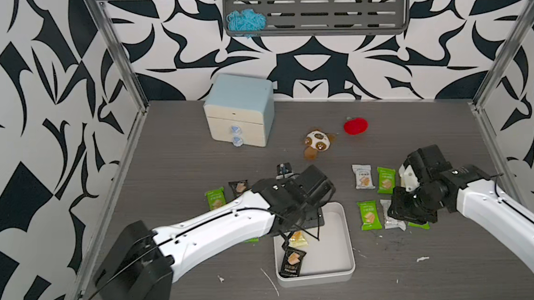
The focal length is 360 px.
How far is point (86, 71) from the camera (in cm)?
96.2
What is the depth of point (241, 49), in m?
1.115
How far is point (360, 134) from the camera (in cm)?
113.4
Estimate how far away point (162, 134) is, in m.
1.153
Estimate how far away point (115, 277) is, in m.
0.454
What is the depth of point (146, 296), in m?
0.418
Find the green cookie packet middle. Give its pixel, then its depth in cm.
(368, 209), 95.5 cm
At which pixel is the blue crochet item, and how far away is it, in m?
(248, 21), 0.925 m
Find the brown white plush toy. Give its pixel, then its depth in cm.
(317, 140), 108.2 cm
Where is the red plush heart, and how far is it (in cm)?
(357, 126), 114.0 cm
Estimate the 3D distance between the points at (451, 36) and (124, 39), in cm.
98.3
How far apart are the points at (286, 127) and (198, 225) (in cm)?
67.7
